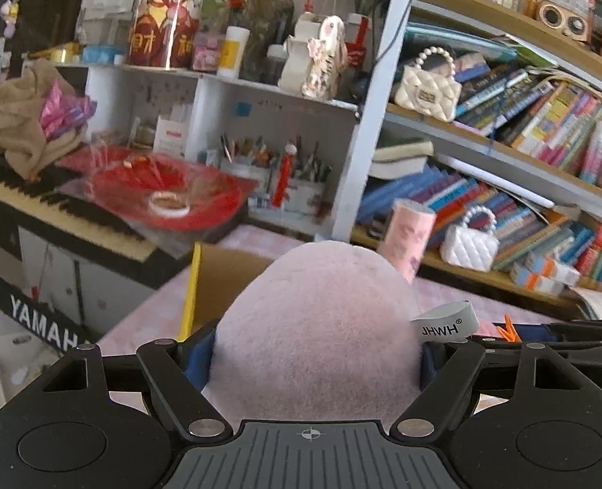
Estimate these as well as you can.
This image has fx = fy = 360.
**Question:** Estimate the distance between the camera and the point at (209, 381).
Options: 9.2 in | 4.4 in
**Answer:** 4.4 in

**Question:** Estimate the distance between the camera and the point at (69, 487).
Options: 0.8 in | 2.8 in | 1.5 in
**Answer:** 1.5 in

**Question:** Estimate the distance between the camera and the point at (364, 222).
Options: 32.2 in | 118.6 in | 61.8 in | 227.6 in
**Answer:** 32.2 in

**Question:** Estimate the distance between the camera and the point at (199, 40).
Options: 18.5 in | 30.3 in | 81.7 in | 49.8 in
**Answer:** 30.3 in

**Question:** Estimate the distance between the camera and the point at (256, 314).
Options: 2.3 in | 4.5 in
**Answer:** 4.5 in

